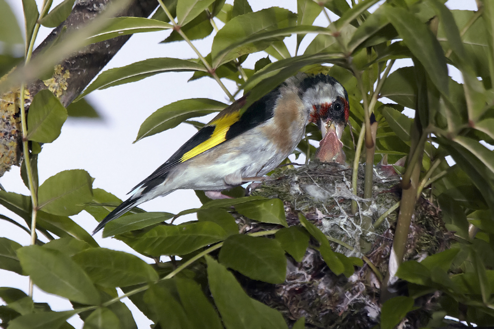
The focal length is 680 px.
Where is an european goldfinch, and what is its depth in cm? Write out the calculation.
Position in the image: (247, 140)
Opposite edges: (93, 233), (343, 88)
Size in the image = √((343 − 93)² + (233 − 88)²) = 289 px
Physical size ≈ 13.7 cm
Distance = focal length × physical size / size in the image = 680 × 13.7 / 289 = 32.2 cm
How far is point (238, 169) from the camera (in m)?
0.324
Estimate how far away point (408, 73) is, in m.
0.238
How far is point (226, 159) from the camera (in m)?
0.321
